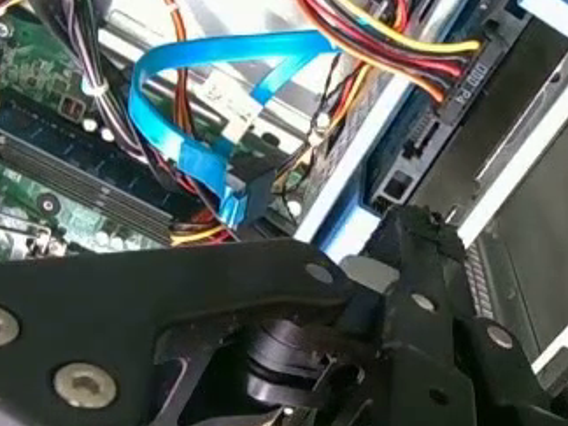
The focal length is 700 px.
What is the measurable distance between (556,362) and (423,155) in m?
0.072

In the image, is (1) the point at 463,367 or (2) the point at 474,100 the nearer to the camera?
(1) the point at 463,367

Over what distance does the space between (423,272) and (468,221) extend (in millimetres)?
64

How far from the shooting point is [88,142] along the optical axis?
339 millimetres

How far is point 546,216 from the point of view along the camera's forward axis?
293mm

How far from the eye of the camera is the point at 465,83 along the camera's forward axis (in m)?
0.168

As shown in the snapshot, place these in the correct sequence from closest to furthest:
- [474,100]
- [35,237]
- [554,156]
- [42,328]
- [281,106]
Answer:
[42,328], [474,100], [554,156], [281,106], [35,237]

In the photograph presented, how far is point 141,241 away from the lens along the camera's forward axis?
0.370 metres

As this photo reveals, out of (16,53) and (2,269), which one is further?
(16,53)

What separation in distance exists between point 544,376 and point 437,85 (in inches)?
3.55

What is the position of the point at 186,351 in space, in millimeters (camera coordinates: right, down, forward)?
(-13, 19, 95)

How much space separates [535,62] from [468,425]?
0.387ft

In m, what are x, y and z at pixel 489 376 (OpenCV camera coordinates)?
(0.034, 0.027, 0.110)

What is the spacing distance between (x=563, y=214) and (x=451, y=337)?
187 millimetres

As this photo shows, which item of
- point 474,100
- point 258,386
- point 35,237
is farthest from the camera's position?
point 35,237

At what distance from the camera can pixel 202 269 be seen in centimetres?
10.0

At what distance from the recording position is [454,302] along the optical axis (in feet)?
0.435

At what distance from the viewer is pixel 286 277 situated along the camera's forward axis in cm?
10.8

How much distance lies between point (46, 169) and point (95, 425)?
29.4cm

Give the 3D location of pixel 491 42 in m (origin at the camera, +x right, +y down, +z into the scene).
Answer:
(0.049, -0.040, 0.164)

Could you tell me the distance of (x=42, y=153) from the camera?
32.6 cm

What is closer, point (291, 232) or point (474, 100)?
point (474, 100)

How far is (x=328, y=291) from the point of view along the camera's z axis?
0.111m
